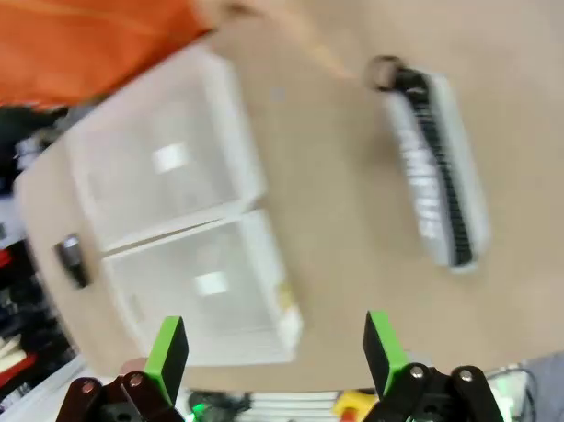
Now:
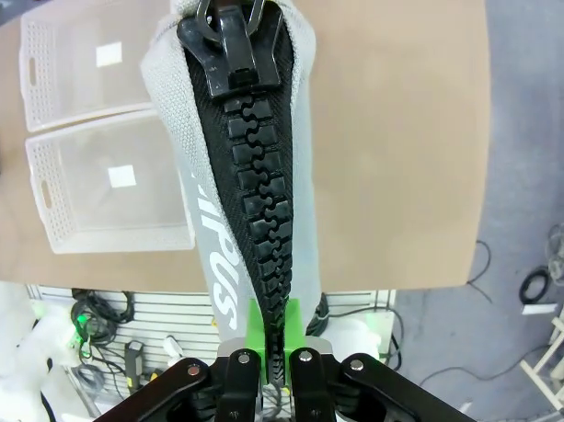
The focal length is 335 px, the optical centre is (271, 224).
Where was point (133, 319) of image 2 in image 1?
[251, 407]
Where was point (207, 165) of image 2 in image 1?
moved
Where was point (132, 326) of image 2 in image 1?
[251, 413]
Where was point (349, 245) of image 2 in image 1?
[471, 325]
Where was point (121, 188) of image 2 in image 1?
[212, 295]
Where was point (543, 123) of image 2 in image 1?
out of view
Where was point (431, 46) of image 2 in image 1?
[520, 63]
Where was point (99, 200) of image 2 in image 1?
[194, 308]
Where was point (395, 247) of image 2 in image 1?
[523, 317]
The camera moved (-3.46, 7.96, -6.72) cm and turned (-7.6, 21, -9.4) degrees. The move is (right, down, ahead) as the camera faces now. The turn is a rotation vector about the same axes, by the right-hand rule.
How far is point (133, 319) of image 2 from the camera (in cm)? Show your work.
Match in image 1: (251, 407)
Lens distortion: too large to triangulate
Depth by eye ≈ 82.4 cm
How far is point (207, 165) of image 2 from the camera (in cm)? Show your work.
Match in image 1: it moved, so can't triangulate
Depth by eye ≈ 9.5 cm
